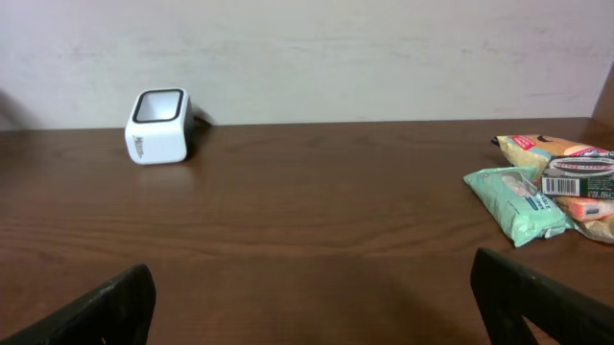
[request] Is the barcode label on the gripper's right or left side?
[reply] right
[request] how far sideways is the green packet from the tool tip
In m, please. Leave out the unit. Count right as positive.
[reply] +0.233
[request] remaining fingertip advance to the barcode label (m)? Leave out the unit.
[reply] 0.221
